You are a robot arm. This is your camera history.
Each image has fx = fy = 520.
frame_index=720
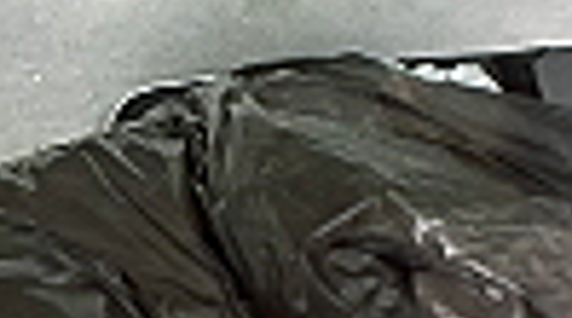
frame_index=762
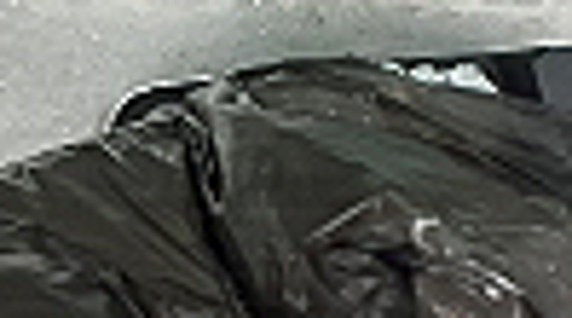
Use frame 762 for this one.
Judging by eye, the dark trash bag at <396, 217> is 13 cm from the camera.
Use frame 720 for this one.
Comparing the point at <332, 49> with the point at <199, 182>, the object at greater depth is the point at <332, 49>.
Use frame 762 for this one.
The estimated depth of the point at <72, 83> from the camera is 69 cm.
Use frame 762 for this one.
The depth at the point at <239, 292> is 13 cm.
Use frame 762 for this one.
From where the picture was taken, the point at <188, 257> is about 14 cm away.
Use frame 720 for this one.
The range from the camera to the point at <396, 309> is 12 cm.
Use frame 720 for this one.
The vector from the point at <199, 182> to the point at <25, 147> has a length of 62 cm.
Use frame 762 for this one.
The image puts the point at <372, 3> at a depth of 79 cm.
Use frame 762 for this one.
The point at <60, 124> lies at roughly 69 cm from the camera.
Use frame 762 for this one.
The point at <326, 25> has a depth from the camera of 77 cm.
